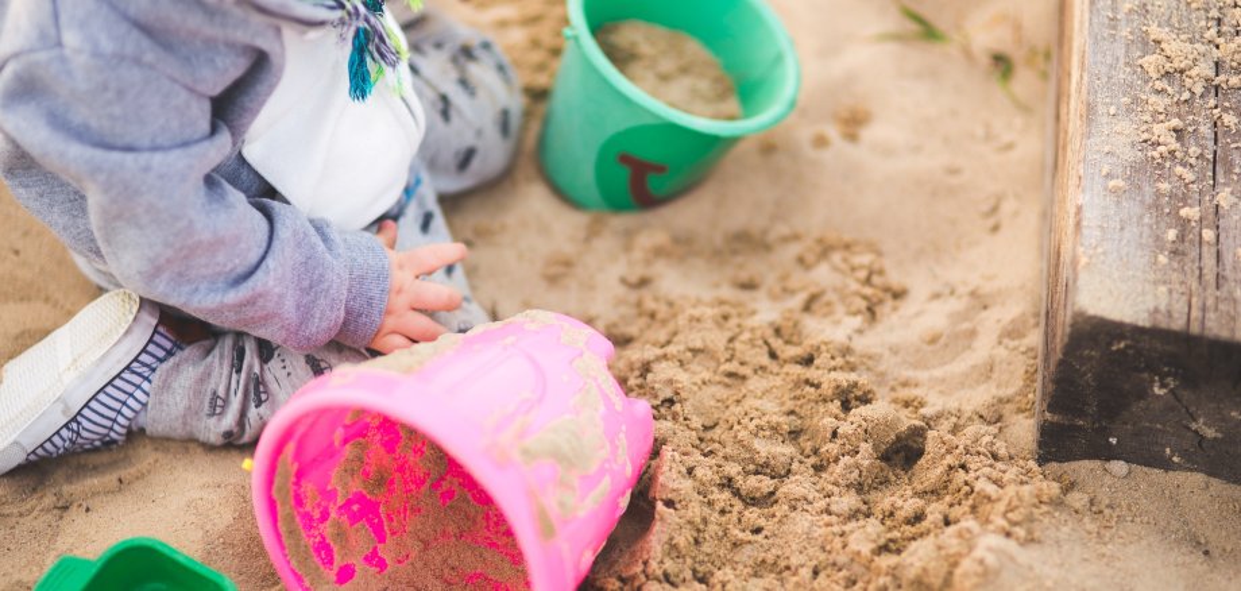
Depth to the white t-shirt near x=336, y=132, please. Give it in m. 1.007 meters
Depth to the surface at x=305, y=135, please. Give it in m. 0.989 meters
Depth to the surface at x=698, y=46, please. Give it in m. 1.274 meters
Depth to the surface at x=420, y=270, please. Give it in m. 1.042 meters
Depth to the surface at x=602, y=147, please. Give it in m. 1.198 meters
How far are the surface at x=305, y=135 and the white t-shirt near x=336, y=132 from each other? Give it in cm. 2.6 centimeters
